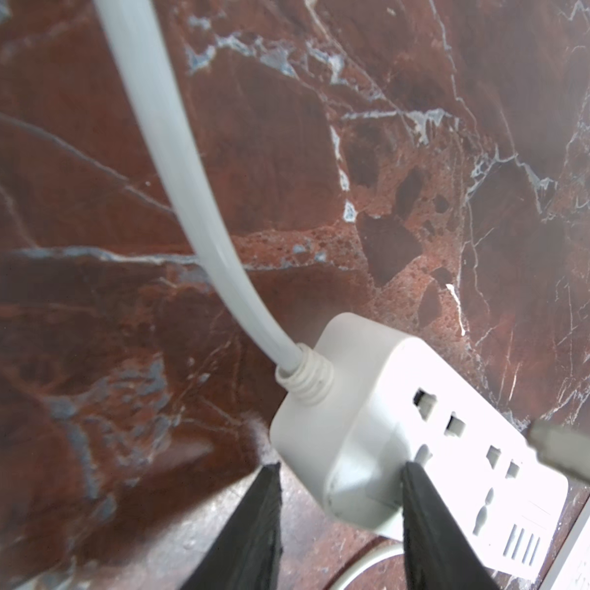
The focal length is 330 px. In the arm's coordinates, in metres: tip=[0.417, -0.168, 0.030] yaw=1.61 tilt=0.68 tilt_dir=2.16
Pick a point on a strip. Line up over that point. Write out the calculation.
Strip: pixel (407, 434)
Where the gripper would land: (340, 480)
Offset right in the picture ~ 0.015 m
Offset up in the picture ~ 0.013 m
Picture right, in the arm's axes = (cos(yaw), sin(yaw)) = (cos(1.61), sin(1.61)) = (-0.039, 0.999)
Picture up, in the arm's axes = (-sin(yaw), cos(yaw)) = (-0.999, -0.039)
Move = offset right * picture right + offset up * picture up = 0.015 * (-0.039, 0.999) + 0.013 * (-0.999, -0.039) = (-0.014, 0.014) m
Goal = tip + move = (0.417, -0.168) + (-0.014, 0.014) = (0.403, -0.154) m
Length of the move = sqrt((-0.014)**2 + 0.014**2) = 0.01980 m
Already lined up (within 0.02 m)? 0.01980 < 0.02, so yes
